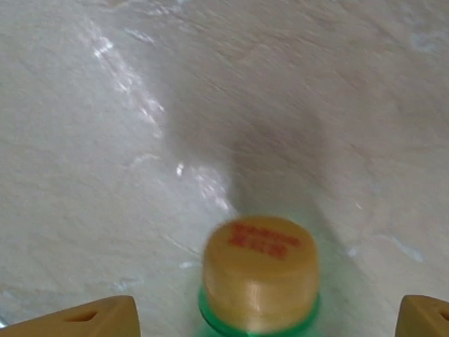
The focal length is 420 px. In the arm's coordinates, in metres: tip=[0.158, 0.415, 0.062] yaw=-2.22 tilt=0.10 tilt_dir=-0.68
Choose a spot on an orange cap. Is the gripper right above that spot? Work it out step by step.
Orange cap: pixel (260, 272)
Spot straight below the gripper: (268, 299)
Offset right in the image ≈ -0.002 m
Offset up in the image ≈ 0.006 m
Image right, in the arm's axes = (cos(yaw), sin(yaw)) = (cos(-2.22), sin(-2.22)) = (-0.605, -0.797)
Image up, in the arm's axes = (-sin(yaw), cos(yaw)) = (0.797, -0.605)
Move = offset right × image right + offset up × image up = -0.002 × (-0.605, -0.797) + 0.006 × (0.797, -0.605) = (0.006, -0.002) m
Target = tip + move = (0.158, 0.415) + (0.006, -0.002) = (0.164, 0.413) m
Distance to move = √(0.006² + (-0.002)²) = 0.006 m
Lined up (within 0.02 m)? 0.006 < 0.02, so yes
